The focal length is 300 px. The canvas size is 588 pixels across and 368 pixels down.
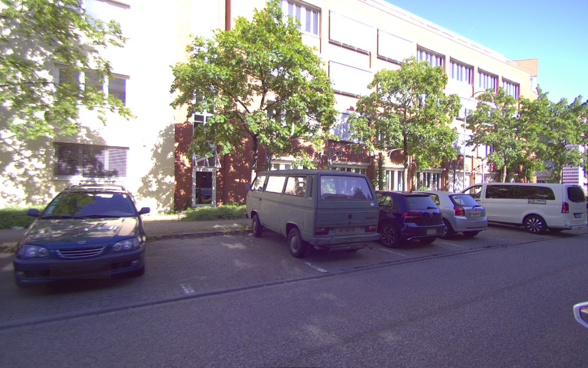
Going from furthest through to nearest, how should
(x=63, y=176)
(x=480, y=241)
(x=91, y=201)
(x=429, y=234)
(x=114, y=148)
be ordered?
1. (x=114, y=148)
2. (x=63, y=176)
3. (x=480, y=241)
4. (x=429, y=234)
5. (x=91, y=201)

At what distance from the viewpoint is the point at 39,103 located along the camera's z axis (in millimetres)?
11437

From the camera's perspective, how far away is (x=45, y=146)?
13.2m

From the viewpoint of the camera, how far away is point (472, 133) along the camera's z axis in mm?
25088

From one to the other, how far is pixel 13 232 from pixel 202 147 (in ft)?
22.0

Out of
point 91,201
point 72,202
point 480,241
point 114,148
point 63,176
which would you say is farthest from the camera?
point 114,148

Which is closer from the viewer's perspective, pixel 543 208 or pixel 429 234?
pixel 429 234

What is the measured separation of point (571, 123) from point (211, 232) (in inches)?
1460

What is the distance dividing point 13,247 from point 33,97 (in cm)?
773

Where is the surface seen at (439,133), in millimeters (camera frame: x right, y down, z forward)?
(7562, -2667, 15950)

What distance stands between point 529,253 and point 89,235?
30.5 ft

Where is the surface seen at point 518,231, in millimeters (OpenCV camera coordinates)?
(8196, 1607, 11118)

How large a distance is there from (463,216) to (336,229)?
522 centimetres

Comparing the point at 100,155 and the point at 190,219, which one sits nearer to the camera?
the point at 190,219

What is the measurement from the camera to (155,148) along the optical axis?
15455mm

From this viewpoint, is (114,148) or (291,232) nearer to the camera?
(291,232)

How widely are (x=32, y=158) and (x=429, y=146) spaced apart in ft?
66.4

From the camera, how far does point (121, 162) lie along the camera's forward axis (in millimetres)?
14831

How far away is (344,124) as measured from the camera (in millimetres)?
21642

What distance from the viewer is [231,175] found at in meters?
17.5

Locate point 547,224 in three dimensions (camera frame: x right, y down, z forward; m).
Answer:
(9.19, 1.34, 11.05)

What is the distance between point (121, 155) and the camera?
48.6ft

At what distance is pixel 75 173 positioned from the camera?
13885mm
